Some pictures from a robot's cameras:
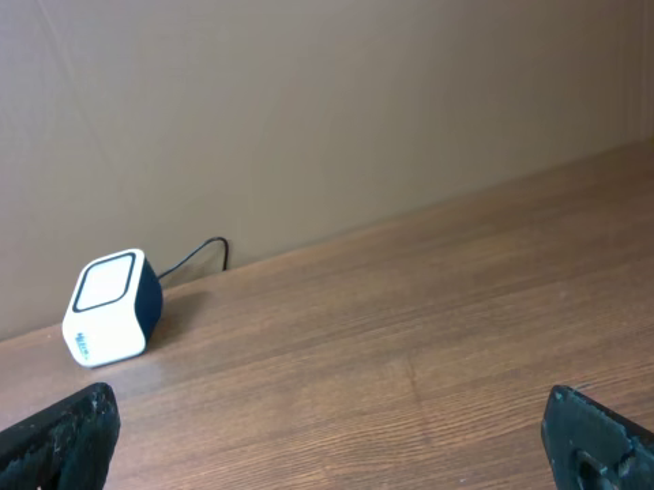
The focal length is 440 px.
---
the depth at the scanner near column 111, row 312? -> approx. 49.1 cm
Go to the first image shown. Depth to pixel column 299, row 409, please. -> approx. 35.9 cm
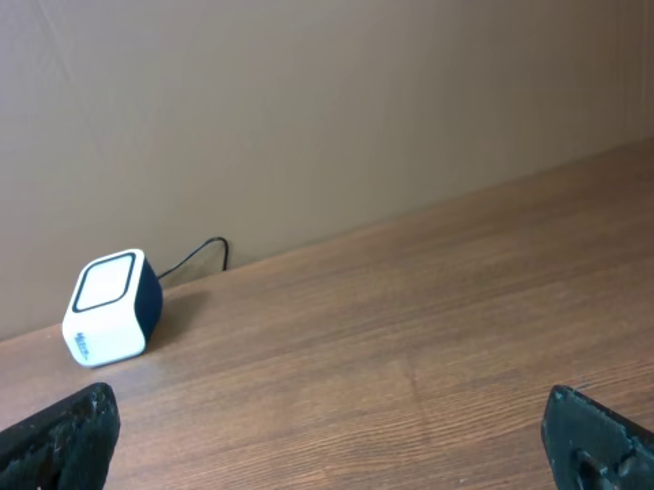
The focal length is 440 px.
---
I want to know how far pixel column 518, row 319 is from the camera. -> approx. 37.6 cm
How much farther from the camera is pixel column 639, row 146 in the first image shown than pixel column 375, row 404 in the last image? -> 27.0 cm
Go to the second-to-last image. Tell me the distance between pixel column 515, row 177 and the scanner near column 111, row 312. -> approx. 55.8 cm
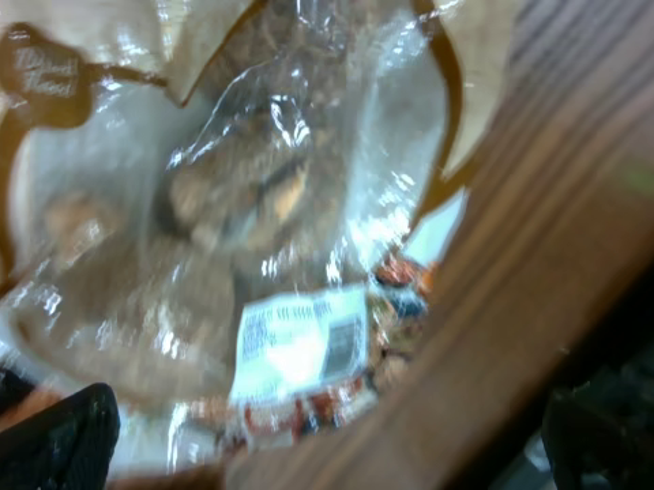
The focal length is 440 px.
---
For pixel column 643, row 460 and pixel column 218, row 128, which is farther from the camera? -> pixel column 218, row 128
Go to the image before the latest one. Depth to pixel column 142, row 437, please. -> approx. 38.3 cm
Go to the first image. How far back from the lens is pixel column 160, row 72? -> approx. 53.6 cm
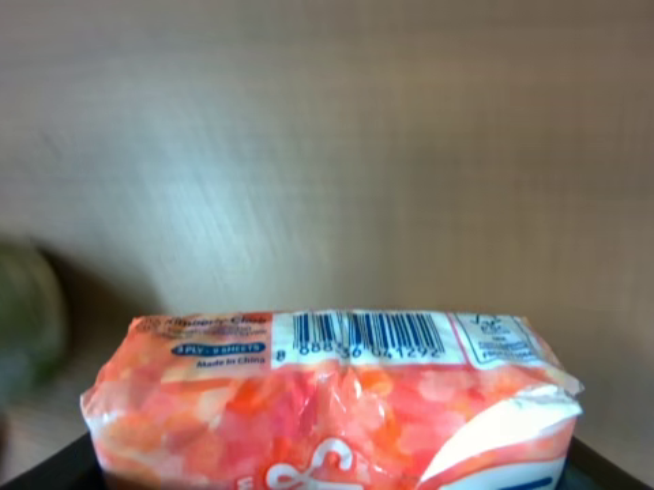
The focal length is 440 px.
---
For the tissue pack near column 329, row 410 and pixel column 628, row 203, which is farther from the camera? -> pixel column 628, row 203
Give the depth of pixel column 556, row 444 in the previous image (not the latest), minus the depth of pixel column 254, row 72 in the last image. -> -6.8 cm
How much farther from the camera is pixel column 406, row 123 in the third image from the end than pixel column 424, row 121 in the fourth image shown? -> 45.0 cm
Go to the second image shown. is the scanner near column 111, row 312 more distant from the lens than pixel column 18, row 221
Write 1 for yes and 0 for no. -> 0
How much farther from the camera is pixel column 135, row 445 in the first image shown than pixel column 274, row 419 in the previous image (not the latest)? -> 22.0 cm
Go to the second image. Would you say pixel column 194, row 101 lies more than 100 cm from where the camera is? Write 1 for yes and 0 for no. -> 0
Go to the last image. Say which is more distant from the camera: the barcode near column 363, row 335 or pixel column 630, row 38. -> pixel column 630, row 38
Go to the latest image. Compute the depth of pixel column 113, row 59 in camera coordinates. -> approx. 17.6 cm
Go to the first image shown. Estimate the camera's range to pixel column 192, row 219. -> approx. 62.1 cm
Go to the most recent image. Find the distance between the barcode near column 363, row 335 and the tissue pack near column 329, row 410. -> approx. 1.3 cm
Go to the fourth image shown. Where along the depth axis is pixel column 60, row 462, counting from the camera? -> approx. 6.2 cm
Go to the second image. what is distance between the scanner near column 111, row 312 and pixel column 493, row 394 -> approx. 40.2 cm
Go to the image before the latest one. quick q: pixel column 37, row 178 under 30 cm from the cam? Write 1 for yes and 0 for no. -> 1
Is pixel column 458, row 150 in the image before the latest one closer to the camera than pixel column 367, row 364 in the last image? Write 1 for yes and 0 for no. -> 0
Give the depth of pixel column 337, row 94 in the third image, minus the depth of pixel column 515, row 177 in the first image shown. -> -49.8 cm
